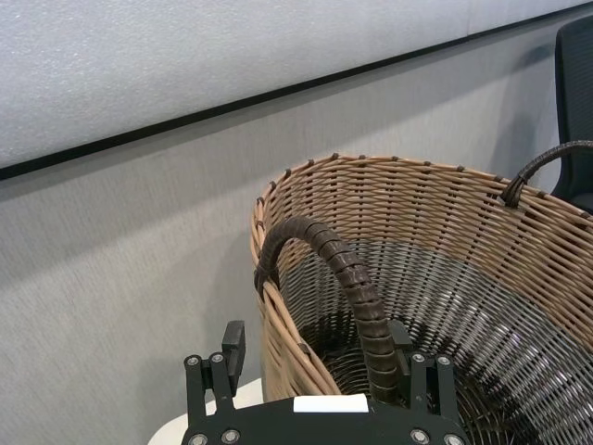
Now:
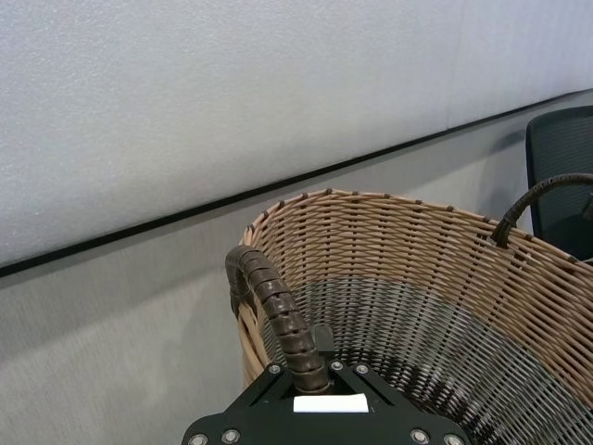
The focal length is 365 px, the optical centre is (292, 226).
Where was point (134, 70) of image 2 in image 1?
out of view
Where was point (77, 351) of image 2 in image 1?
[69, 285]
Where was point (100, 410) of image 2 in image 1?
[104, 348]
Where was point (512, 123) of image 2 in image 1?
[540, 35]
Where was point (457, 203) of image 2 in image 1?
[477, 128]
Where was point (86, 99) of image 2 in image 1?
out of view
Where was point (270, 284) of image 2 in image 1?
moved
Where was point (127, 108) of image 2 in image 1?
out of view
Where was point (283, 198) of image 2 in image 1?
[286, 112]
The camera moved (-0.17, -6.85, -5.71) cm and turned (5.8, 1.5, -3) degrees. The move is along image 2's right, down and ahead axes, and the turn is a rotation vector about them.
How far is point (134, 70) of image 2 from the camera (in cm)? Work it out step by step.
Match in image 1: out of view, so can't triangulate
Estimated depth ≈ 40.2 cm
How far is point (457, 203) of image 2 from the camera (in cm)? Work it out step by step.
Match in image 1: (477, 128)
Lens distortion: small
Without the rotation = (477, 128) rotated by (-5.8, -1.5, 3) degrees = (465, 177)
Disparity in y = 177 - 203 = -26 px
Pixels from centre = 177 - 226 = -49 px
Depth = (focal length · move down - pixels from centre · move ahead) / disparity = (365 · (-6.85) - (-49) · (-5.71)) / (-26) = (-2500.25 - 279.79) / (-26) = -2780.04 / (-26) = 106.9 cm
